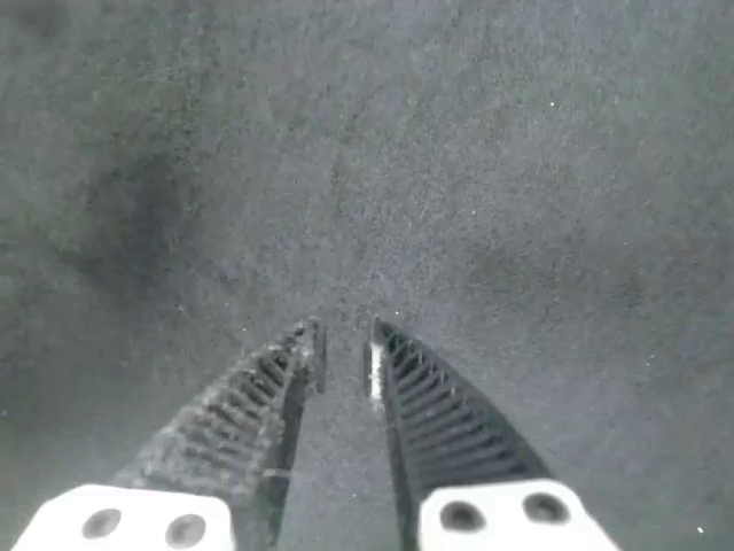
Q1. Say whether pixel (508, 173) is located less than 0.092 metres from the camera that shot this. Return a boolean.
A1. False

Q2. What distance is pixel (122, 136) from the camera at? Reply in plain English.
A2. The distance from the camera to pixel (122, 136) is 0.175 metres.

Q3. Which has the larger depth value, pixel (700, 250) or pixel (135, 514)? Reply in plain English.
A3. Between pixel (700, 250) and pixel (135, 514), the one lying at greater depth is pixel (700, 250).

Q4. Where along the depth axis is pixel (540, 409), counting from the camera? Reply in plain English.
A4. Measured from the camera, pixel (540, 409) is 0.199 metres away.

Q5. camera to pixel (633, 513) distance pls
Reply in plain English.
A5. The depth of pixel (633, 513) is 0.210 metres.

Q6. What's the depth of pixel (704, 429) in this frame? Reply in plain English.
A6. The depth of pixel (704, 429) is 0.201 metres.

